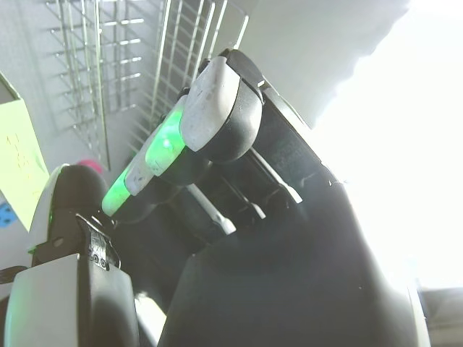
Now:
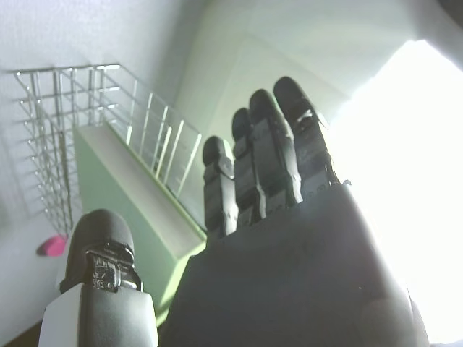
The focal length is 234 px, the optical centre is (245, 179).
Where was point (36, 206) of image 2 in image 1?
[64, 120]
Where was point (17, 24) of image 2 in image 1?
out of view
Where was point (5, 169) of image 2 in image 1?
[29, 65]
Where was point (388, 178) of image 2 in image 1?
[450, 97]
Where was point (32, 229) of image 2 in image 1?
[61, 148]
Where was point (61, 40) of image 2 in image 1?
out of view
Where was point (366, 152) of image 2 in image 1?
[429, 65]
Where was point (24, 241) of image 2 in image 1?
[54, 160]
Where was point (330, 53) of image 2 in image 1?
out of view
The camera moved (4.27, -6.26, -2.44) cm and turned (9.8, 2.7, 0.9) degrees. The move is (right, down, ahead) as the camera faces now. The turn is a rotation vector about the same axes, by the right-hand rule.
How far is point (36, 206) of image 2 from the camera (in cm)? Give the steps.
In image 1: (64, 120)
Lens distortion: small
Corrected for the turn = (64, 120) rotated by (-9.8, -2.7, -0.9) degrees = (50, 163)
Disparity in y = 163 − 206 = -43 px
Pixels from centre = 163 − 179 = -16 px
Depth = (focal length × move down − pixels from centre × move ahead) ÷ disparity = (234 × (-6.26) − (-16) × (-2.44)) ÷ (-43) = (-1464.84 − 39.04) ÷ (-43) = -1503.88 ÷ (-43) = 35.0 cm
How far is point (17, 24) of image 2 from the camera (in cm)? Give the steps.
In image 1: out of view, so can't triangulate
Depth by eye ≈ 19.5 cm
